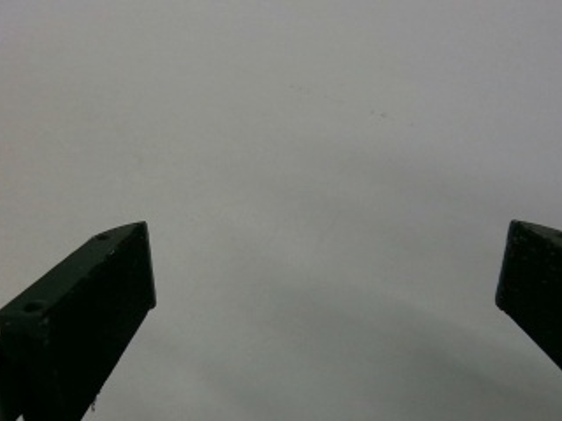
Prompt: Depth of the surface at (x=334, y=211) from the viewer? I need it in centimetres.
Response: 15.5 centimetres

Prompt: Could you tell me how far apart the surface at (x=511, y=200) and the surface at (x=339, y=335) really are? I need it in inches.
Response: 3.5 inches

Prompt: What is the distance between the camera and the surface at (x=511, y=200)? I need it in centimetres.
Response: 14.8 centimetres

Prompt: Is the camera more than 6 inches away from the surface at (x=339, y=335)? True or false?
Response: False

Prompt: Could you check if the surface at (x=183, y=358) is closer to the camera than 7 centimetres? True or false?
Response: False

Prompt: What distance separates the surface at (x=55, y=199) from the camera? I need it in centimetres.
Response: 17.5 centimetres

